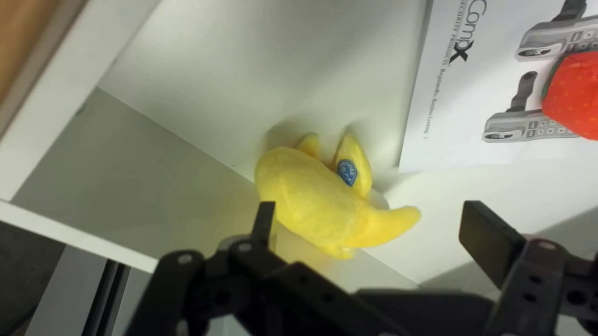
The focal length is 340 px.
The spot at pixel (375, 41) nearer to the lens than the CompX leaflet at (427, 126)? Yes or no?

yes

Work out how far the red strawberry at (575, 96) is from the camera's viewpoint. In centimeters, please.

19.8 centimeters

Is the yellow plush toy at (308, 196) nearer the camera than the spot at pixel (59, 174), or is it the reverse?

the spot at pixel (59, 174)

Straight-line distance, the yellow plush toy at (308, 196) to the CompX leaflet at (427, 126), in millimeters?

102 millimeters

